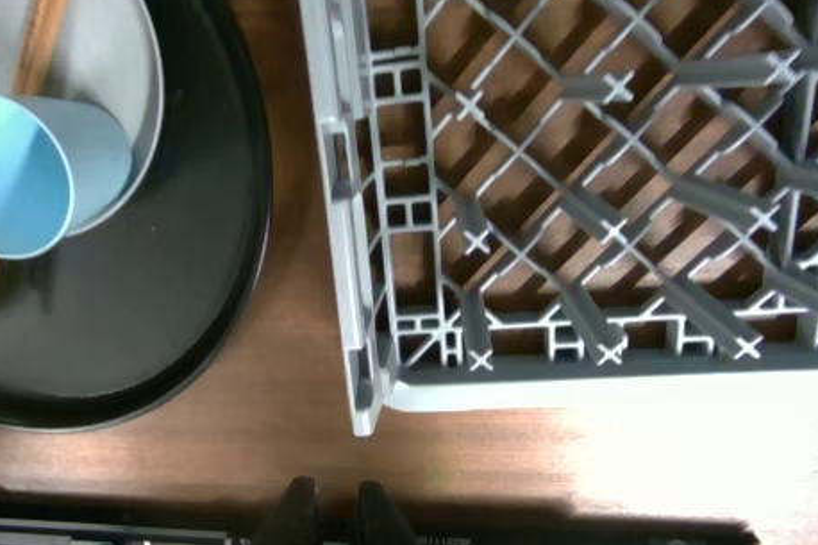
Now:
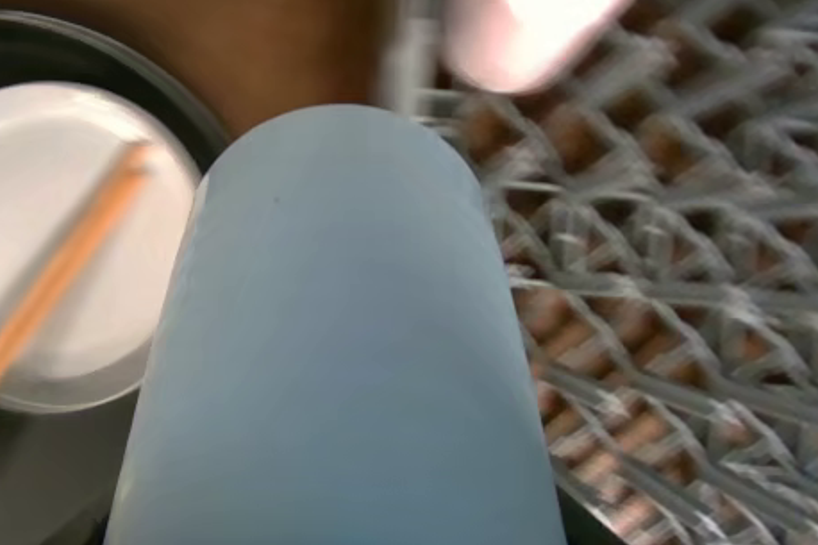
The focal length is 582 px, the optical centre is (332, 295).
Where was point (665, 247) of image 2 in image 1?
out of view
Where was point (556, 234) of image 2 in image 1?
out of view
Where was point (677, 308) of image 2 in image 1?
out of view
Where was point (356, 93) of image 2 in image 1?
out of view
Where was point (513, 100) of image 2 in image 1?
out of view
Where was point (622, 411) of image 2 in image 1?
[674, 120]
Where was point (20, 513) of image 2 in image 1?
[78, 339]
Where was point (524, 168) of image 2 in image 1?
out of view
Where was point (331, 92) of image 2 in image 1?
out of view
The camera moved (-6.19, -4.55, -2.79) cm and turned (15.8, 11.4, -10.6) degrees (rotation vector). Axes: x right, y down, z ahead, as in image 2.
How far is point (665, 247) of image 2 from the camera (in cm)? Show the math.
Same point in image 1: out of view, so can't triangulate
Estimated depth ≈ 33.6 cm
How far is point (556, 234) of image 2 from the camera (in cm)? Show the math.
Same point in image 1: out of view, so can't triangulate
Estimated depth ≈ 33.7 cm
